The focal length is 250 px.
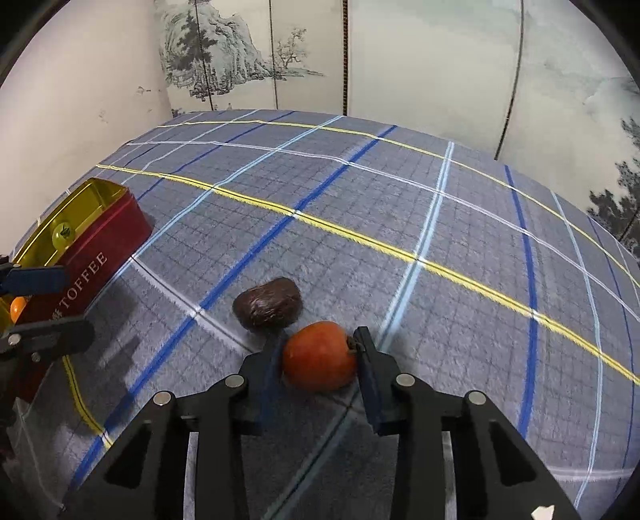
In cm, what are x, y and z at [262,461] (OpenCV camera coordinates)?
(-2.6, 8.8, 8.7)

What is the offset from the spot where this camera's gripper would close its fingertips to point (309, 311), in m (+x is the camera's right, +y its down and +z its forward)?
(-0.006, -0.014, 0.011)

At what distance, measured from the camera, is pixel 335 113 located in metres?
0.719

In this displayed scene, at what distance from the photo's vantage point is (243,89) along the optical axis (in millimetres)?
963

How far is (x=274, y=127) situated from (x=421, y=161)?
0.811ft

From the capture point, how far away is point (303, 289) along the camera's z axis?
5.89 inches

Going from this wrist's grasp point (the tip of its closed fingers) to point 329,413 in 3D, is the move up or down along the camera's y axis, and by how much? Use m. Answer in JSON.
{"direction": "down", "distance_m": 0.031}

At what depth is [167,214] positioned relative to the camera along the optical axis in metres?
0.209

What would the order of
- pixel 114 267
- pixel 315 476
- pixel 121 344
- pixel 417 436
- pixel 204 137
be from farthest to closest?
pixel 204 137, pixel 114 267, pixel 121 344, pixel 315 476, pixel 417 436

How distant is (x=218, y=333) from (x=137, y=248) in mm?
131

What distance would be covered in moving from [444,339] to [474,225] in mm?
124

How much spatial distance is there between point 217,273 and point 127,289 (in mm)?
83

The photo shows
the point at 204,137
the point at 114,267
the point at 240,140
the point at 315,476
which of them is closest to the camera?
the point at 315,476

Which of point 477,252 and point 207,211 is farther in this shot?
point 207,211

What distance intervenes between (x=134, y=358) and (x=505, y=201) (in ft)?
1.249

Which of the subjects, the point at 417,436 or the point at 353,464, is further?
the point at 353,464

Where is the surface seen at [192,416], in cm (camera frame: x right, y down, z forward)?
(-4.1, 4.7, 6.2)

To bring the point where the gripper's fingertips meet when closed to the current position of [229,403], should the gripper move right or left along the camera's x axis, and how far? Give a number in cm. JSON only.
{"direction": "left", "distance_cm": 2.9}

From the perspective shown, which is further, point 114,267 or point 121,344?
point 114,267

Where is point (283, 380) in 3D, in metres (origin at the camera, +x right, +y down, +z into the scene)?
(-0.017, 0.055, 0.114)

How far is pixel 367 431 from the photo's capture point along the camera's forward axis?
9.6 centimetres

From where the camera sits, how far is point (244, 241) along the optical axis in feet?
0.585

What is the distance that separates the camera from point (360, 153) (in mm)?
276

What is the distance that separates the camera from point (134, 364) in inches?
4.47

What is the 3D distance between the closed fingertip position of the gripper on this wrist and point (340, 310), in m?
0.021

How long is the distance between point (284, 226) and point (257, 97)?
117.1cm

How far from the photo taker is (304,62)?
2.197ft
